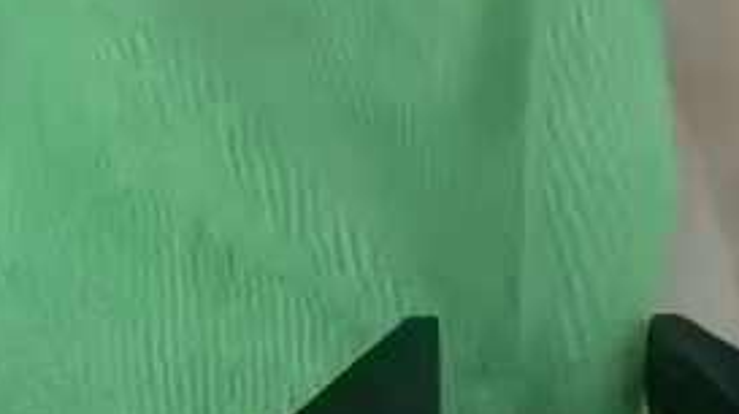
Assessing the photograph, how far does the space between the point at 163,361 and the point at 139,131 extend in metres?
0.04

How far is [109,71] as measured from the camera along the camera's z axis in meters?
0.16

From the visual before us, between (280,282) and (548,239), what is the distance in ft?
0.14

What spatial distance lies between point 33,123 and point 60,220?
1.9 cm

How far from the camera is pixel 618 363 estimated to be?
11.2 centimetres

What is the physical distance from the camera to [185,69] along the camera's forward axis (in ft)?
0.50

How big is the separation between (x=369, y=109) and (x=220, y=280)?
3.7 centimetres

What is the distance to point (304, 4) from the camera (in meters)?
0.16

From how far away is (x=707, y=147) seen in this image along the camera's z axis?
0.454 ft

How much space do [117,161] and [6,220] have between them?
0.80 inches

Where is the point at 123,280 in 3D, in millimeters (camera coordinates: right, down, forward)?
(-39, 12, 144)

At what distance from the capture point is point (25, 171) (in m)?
0.15

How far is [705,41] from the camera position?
0.482 feet

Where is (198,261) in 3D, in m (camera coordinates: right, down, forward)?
(-0.026, 0.009, 0.143)

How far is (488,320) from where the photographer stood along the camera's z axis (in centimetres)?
12.8

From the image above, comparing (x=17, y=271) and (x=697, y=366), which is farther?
(x=17, y=271)

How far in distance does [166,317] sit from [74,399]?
0.059ft

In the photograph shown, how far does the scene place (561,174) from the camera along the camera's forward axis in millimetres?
120

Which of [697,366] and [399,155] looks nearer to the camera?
[697,366]

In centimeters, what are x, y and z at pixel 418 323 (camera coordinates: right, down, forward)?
(0.6, 1.4, 10.3)
